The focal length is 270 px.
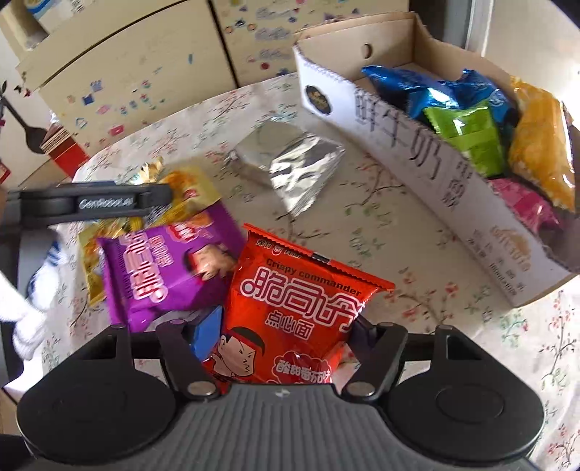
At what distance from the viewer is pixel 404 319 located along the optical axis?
0.155 m

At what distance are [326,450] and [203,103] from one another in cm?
38.0

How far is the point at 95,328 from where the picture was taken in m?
0.187

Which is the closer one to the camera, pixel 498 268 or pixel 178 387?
pixel 178 387

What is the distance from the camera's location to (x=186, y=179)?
21.8cm

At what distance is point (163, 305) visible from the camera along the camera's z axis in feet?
0.484

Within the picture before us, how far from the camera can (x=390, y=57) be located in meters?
0.254

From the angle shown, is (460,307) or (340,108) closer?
(460,307)

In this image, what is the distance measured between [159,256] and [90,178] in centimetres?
24.5

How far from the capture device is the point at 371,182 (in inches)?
8.13

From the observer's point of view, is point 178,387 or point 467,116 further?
point 467,116

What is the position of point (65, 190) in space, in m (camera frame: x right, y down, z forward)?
(-0.117, -0.031, 0.105)

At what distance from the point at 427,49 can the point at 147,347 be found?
40.5cm

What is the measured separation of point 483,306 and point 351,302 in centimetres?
11.1

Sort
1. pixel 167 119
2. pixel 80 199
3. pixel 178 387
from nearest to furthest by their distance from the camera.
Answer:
pixel 178 387, pixel 80 199, pixel 167 119

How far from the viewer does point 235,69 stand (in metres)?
0.298

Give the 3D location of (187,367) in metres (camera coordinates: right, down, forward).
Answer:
(-0.026, 0.032, 0.065)

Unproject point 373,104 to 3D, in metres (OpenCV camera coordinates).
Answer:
(0.064, -0.105, 0.167)

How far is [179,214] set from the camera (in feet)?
0.678

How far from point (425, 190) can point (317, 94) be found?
13.4cm

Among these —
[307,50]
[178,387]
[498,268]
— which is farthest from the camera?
[307,50]

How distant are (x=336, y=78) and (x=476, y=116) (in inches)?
4.61

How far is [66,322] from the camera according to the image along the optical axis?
7.65 inches
